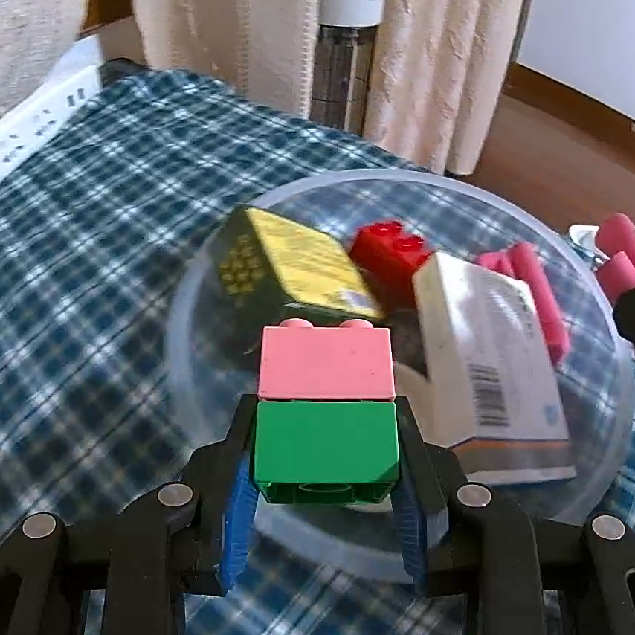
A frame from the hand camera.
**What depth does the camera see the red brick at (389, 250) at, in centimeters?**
23.5 cm.

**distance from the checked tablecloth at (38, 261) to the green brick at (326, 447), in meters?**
0.248 m.

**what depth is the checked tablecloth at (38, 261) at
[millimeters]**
253 mm.

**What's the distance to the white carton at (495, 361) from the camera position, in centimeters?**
17.6 cm.

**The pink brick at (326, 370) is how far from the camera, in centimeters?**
10.5 cm.

